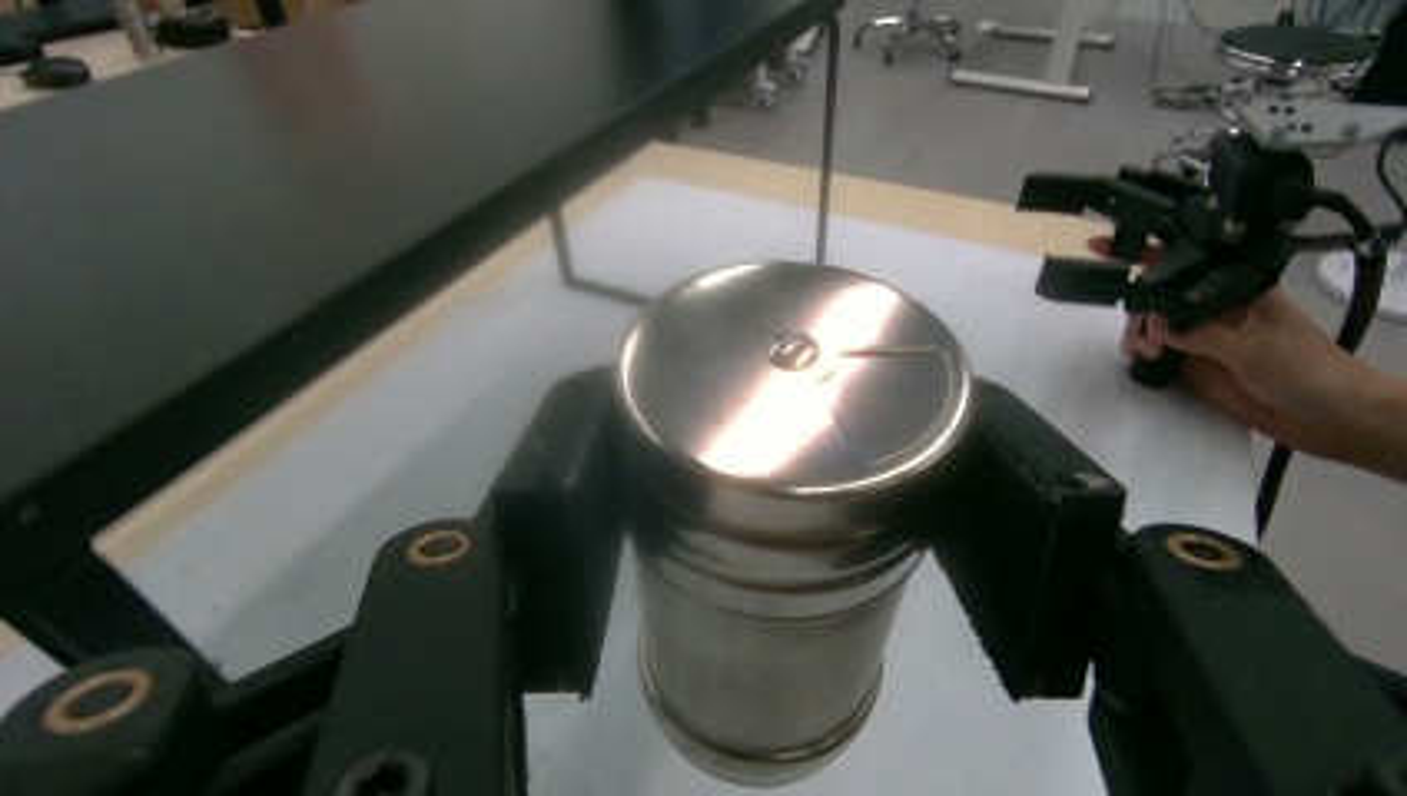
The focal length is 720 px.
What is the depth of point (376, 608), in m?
0.06
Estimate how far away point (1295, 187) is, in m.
0.34
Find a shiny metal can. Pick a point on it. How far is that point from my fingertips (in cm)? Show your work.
Where the fingertips would meet: pixel (766, 446), depth ≈ 11.4 cm
Shiny metal can: pixel (794, 379), depth ≈ 8.1 cm
Forward = object depth - fingertip depth = 8.1 - 11.4 = -3.3 cm
Right of the fingertips ≈ 0.1 cm
Down from the fingertips ≈ -1.0 cm
Distance = √(forward² + right² + down²) = √((-3.3)² + 0.1² + (-1.0)²) = 3.4 cm
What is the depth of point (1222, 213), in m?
0.37
